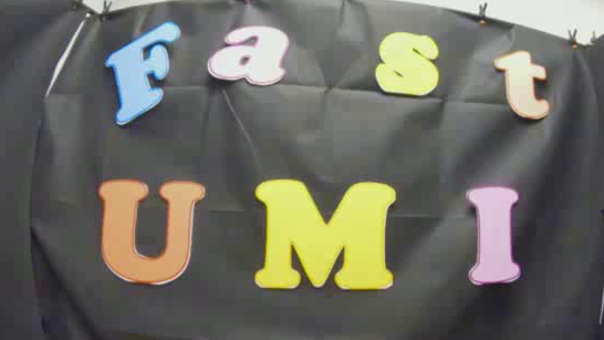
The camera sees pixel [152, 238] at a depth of 92.0cm.
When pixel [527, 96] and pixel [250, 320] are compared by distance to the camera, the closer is pixel [250, 320].
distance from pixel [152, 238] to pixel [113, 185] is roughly 23.0cm
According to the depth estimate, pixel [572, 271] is 79.1cm from the camera.
